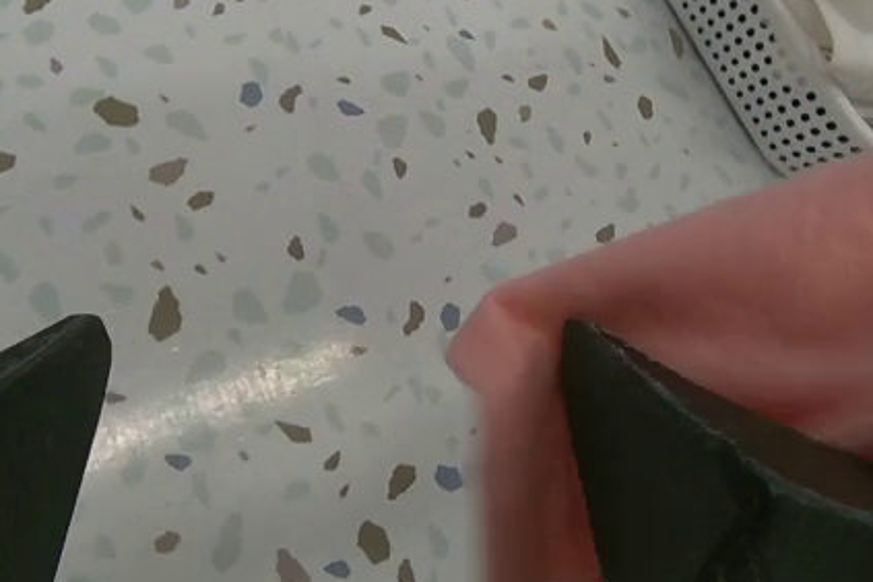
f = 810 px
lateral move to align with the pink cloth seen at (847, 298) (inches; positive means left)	-3.2
